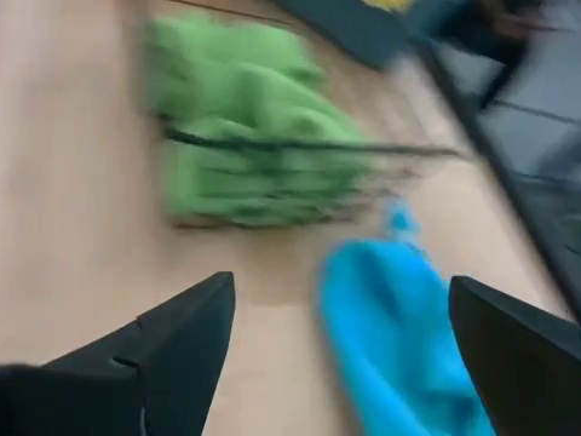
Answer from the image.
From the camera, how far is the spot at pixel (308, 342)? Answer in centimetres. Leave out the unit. 28.1
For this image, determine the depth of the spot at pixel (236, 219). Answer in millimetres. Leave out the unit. 295
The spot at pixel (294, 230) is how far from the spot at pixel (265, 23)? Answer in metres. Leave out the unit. 0.296
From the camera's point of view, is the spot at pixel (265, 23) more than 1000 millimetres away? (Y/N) N
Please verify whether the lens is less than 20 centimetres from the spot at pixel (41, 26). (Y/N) N
